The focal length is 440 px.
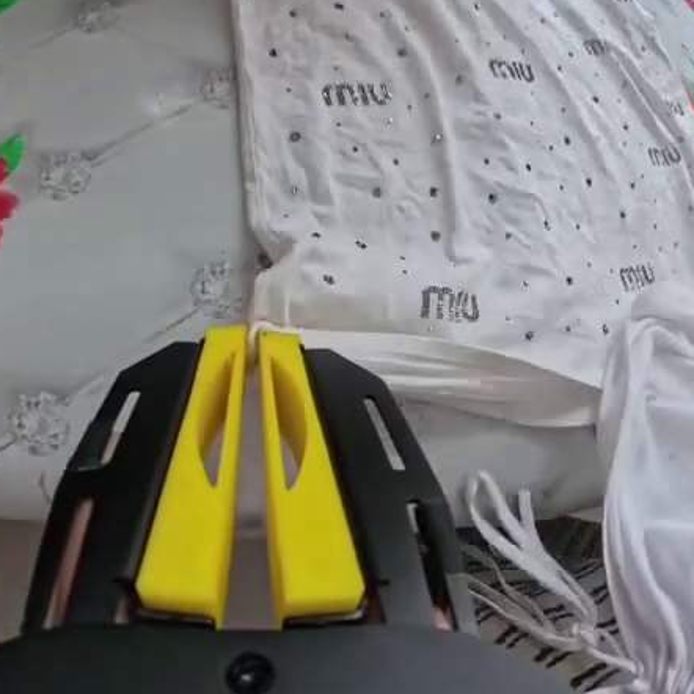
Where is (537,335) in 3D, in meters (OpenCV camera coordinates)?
(0.130, -0.007, 0.291)

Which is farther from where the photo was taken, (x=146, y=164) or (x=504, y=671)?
(x=146, y=164)

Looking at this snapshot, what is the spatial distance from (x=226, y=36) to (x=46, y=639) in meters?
0.360

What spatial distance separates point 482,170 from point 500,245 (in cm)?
5.8

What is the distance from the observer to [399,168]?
285mm

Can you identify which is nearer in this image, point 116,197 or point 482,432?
point 116,197

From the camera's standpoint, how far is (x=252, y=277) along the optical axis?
252 millimetres

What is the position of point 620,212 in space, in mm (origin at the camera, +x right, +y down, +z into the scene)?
(251, -115, 352)

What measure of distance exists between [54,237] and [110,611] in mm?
243

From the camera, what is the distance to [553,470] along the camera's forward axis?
29.7cm

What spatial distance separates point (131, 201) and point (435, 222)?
0.640 feet

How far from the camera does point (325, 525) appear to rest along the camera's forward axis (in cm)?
7.4

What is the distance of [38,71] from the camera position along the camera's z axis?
0.229m

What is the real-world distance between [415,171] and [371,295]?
0.322 ft

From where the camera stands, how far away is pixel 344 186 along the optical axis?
10.75 inches

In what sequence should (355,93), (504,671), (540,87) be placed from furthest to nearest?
(540,87), (355,93), (504,671)

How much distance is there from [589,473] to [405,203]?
0.777ft

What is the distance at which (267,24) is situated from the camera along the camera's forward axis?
0.932 ft

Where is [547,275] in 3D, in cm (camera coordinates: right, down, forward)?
(14.6, -5.0, 30.6)

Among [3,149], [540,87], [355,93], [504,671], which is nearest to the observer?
[504,671]

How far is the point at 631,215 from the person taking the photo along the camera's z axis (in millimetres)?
356

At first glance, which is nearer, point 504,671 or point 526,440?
point 504,671

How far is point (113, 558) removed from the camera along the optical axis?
5.9 centimetres
